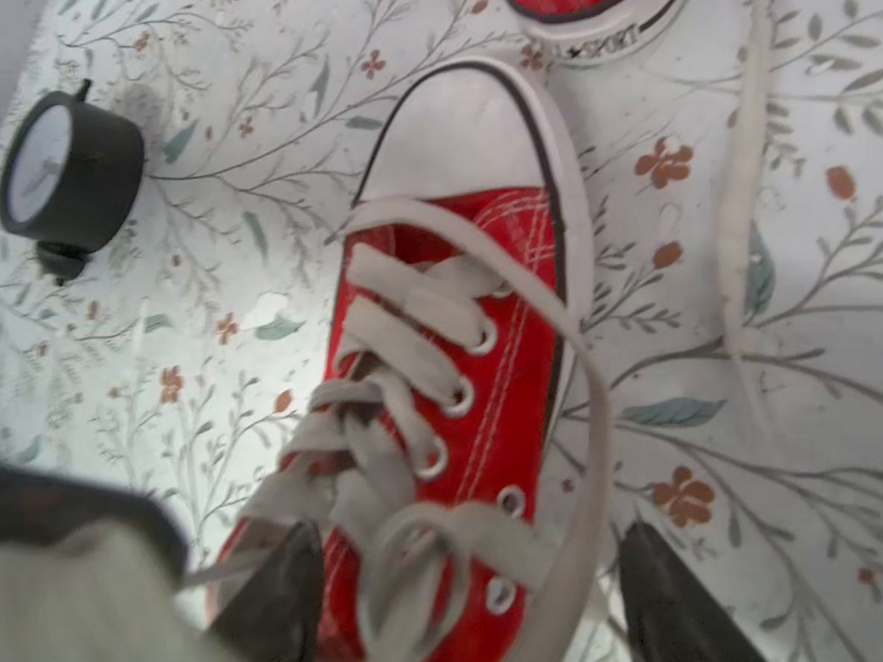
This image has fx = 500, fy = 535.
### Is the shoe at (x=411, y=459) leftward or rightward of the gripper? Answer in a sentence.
Relative to the gripper, the shoe at (x=411, y=459) is on the left.

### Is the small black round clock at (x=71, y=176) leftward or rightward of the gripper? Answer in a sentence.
Relative to the gripper, the small black round clock at (x=71, y=176) is on the left.

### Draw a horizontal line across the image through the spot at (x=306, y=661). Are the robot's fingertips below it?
No.

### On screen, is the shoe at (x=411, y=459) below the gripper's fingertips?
No.

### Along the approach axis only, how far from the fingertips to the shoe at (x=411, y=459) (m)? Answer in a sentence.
Depth-wise, along the approach, the shoe at (x=411, y=459) lies in front of the fingers by 0.029 m.

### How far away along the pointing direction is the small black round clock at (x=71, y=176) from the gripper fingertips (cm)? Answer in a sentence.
The along-axis distance from the fingertips to the small black round clock at (x=71, y=176) works out to 21.1 cm.

